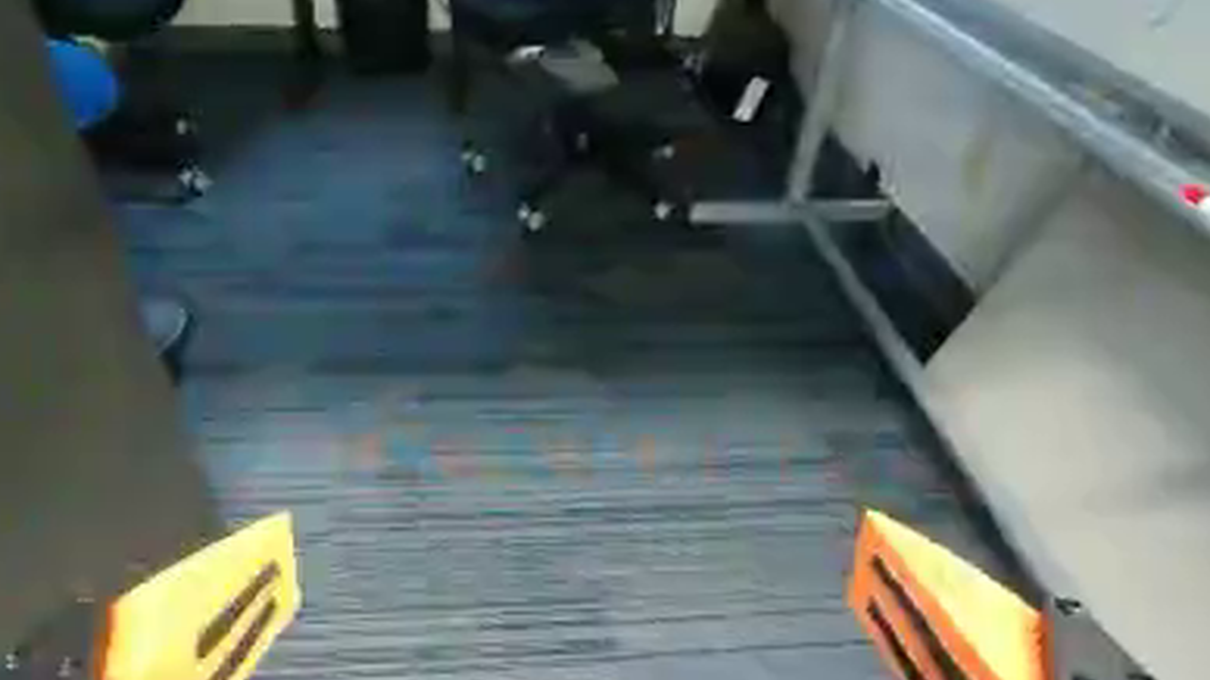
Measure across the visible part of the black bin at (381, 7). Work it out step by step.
Actual size ~ 31.3 cm
Endpoints: (338, 7), (428, 7)
Size in pixels = 428 - 338 = 90 px
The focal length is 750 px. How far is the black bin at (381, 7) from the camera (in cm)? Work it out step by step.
Distance from the camera = focal length * actual size / size in pixels = 750 * 31.3 / 90 = 260.8 cm
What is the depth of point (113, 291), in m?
0.75
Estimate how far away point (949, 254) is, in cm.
171.9
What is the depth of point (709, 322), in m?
1.66
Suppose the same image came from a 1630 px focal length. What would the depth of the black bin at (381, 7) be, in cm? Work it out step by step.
Distance from the camera = focal length * actual size / size in pixels = 1630 * 31.3 / 90 = 566.9 cm
